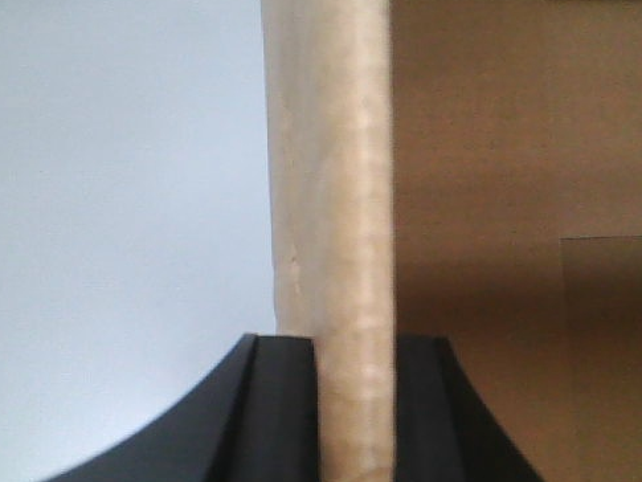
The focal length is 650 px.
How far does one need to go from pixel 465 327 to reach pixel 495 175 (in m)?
0.079

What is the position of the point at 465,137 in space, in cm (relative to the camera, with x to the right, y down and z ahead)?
(7.4, -5.3, 33.5)

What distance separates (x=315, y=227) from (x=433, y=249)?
0.239 m

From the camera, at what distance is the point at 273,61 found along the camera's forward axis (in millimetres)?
190

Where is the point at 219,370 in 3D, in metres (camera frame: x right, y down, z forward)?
(-0.015, 0.019, 0.099)

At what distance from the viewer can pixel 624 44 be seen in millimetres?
353

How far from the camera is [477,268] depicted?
1.091 feet

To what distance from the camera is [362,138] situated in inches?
3.68

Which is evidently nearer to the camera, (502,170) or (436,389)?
(436,389)

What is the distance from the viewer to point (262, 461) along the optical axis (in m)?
0.080

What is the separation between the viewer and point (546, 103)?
1.127ft

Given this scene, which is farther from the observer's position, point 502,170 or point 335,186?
point 502,170

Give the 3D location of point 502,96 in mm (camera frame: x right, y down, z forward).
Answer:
(93, -75, 336)

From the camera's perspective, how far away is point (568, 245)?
34.6 cm

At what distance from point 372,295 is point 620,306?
0.298 m

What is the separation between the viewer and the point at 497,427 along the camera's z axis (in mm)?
91

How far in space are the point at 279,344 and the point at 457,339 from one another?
24.1 cm

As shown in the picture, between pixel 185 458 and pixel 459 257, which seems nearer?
pixel 185 458

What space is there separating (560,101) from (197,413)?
0.312 meters

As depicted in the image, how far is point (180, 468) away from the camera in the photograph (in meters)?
0.072

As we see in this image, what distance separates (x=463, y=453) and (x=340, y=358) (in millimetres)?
21
